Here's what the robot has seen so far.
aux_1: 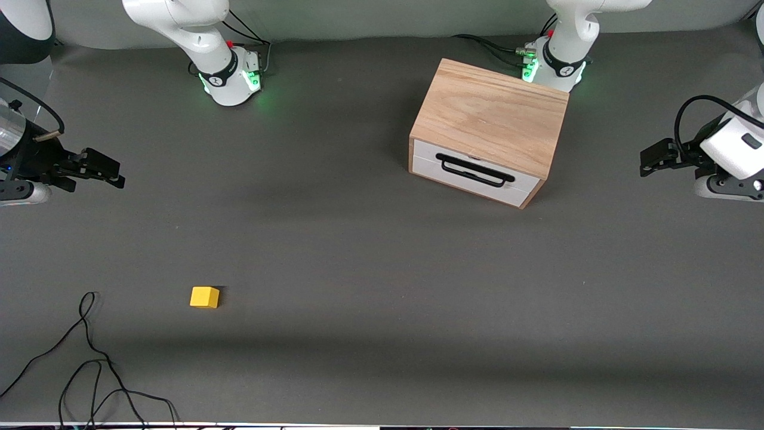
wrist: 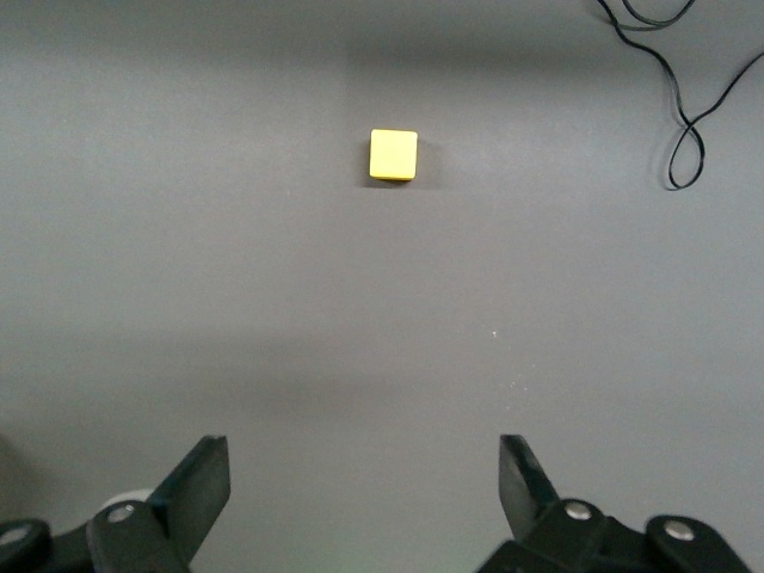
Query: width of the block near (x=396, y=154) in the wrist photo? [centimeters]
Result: 5.4cm.
